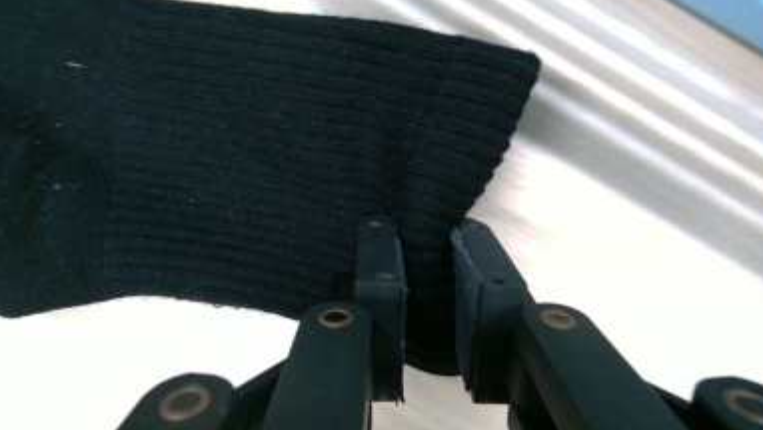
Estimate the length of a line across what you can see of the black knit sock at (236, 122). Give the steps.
Actual size ≈ 6.8 cm
Endpoints: (213, 303), (251, 10)
Apparent size = sqrt((251 - 213)^2 + (303 - 10)^2) = 295 px
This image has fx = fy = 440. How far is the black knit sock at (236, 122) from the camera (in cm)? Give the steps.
Distance from the camera = focal length * actual size / apparent size = 440 * 6.8 / 295 = 10.1 cm
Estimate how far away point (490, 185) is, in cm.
10.1
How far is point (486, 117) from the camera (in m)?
0.090
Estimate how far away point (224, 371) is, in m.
0.123
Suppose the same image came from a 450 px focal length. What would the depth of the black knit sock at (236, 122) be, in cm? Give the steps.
Distance from the camera = focal length * actual size / apparent size = 450 * 6.8 / 295 = 10.4 cm
